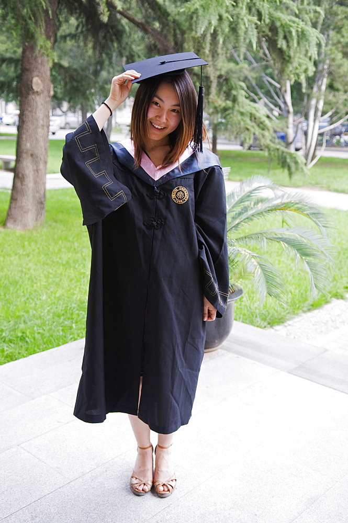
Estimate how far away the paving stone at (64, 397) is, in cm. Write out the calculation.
Endpoints: (49, 394), (72, 412)
True size ≈ 18.7 cm
Apparent size = sqrt((72 - 49)^2 + (412 - 394)^2) = 29 px
Focal length ≈ 520 px
Depth = focal length * true size / apparent size = 520 * 18.7 / 29 = 335.3 cm
